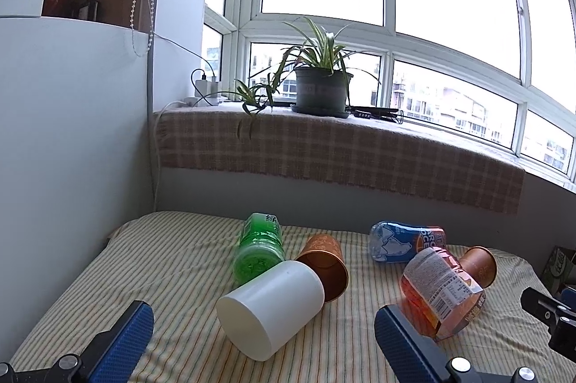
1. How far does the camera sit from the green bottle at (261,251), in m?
0.318 meters.
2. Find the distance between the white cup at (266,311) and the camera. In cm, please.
Roughly 22.5 centimeters.
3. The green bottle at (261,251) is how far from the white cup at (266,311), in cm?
Around 10.3 centimeters, point to point.
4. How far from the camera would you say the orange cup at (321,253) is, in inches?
12.1 inches.
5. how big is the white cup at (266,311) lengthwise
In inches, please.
close to 4.2 inches
